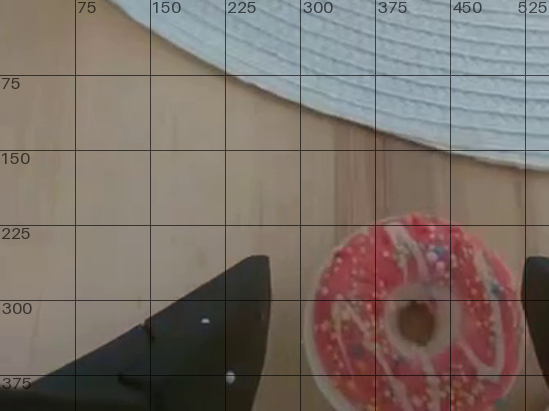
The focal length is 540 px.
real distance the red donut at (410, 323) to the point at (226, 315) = 5 cm
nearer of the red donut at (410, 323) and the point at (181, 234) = the red donut at (410, 323)
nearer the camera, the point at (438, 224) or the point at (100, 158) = the point at (438, 224)
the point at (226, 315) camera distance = 8 cm
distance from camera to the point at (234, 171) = 14 cm
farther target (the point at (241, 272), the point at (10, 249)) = the point at (10, 249)
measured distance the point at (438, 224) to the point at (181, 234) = 6 cm
